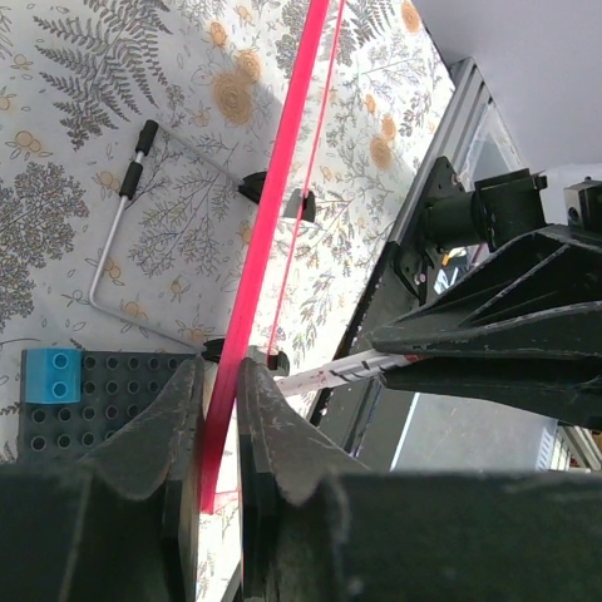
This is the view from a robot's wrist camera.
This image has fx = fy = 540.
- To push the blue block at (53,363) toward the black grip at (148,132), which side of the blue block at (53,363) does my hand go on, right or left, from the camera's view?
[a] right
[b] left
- b
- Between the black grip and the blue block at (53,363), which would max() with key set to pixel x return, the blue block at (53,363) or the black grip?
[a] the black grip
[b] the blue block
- a
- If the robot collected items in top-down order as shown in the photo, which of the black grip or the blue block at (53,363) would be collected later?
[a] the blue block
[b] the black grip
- a
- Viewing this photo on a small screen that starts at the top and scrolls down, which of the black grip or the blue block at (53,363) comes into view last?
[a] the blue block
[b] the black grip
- a
